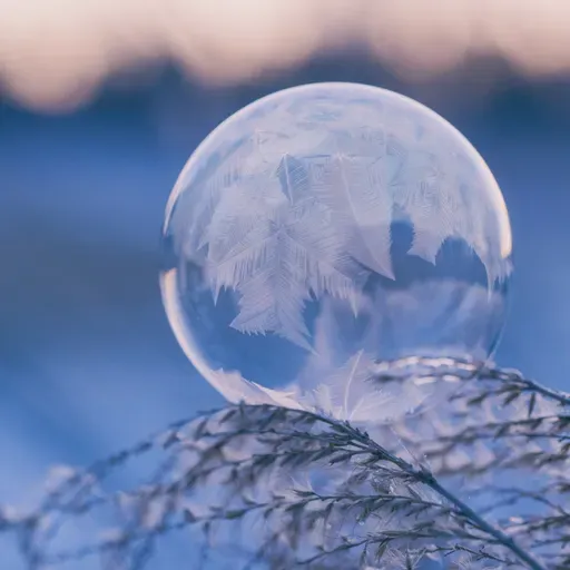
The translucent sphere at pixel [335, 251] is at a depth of 29.1 cm.
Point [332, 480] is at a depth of 26.5 cm.
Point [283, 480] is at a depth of 25.5 cm.
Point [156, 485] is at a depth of 24.8 cm.
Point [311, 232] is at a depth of 29.2 cm.
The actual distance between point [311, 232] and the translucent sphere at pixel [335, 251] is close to 0.6 cm.
